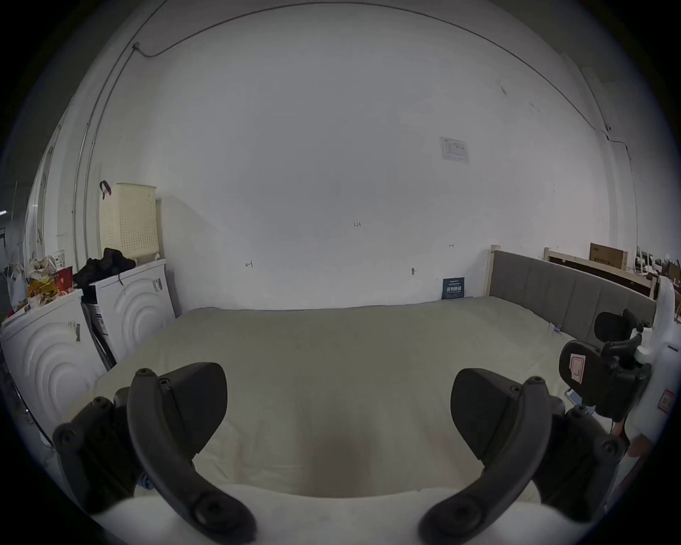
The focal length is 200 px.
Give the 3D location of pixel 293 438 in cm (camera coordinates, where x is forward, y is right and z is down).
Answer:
(34.5, -10.7, 37.0)

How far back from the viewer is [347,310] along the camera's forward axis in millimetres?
1098

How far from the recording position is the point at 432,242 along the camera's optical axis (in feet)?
3.705

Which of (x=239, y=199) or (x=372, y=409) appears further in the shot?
(x=239, y=199)

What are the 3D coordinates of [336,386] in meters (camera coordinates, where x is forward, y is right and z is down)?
(0.521, -0.014, 0.326)

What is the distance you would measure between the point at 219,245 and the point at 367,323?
38.01 inches

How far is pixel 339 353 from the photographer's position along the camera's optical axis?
0.687 m

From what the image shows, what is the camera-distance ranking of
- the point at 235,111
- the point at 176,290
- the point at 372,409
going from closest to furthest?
1. the point at 372,409
2. the point at 235,111
3. the point at 176,290

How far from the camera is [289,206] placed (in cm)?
105.3

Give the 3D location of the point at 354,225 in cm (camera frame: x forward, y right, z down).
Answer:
(109.1, 7.6, -26.5)

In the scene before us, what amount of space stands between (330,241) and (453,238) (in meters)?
0.763

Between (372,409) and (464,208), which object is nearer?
(372,409)

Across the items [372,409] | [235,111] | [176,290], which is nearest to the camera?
[372,409]

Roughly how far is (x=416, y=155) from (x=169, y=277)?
1.836m

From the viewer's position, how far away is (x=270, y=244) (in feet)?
3.587

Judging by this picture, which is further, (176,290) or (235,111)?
(176,290)

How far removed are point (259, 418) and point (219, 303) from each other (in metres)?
0.982

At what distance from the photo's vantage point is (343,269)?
1142 millimetres

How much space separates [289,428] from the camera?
1.212ft

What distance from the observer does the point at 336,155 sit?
3.283 feet

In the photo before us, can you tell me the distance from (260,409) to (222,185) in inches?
45.91

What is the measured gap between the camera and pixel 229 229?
1.060 m

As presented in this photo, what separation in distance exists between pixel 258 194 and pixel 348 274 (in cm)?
69.5
